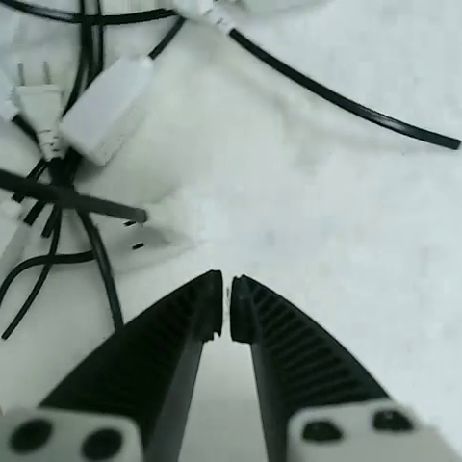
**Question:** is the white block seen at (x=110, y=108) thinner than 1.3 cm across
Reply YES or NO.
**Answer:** NO

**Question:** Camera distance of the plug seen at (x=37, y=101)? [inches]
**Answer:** 8.9 in

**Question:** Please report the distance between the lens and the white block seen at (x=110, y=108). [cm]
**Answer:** 20.2 cm

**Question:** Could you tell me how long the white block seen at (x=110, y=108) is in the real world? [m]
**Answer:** 0.059 m

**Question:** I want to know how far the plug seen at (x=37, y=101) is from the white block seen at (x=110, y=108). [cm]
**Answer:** 5.2 cm

